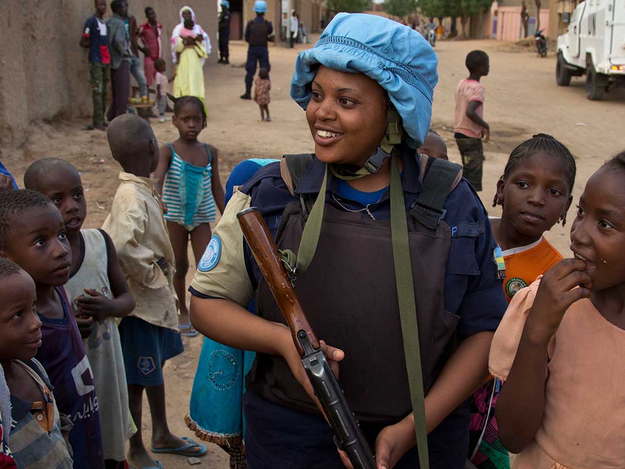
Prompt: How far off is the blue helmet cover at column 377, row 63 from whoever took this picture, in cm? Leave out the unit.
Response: 162.2

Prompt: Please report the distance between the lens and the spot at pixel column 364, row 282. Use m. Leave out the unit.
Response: 1.676

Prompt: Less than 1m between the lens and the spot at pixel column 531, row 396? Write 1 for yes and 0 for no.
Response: 0

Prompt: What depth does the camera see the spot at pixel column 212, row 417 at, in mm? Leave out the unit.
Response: 2012

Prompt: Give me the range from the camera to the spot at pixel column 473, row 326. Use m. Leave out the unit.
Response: 1.749

